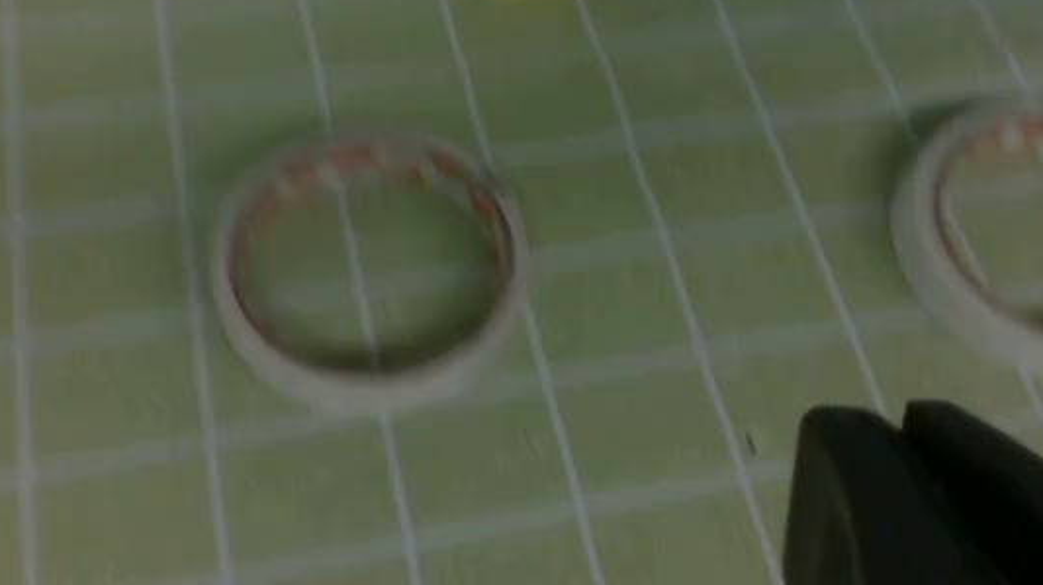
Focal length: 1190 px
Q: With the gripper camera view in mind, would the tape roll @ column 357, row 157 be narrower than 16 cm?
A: yes
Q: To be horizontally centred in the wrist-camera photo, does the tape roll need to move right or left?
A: right
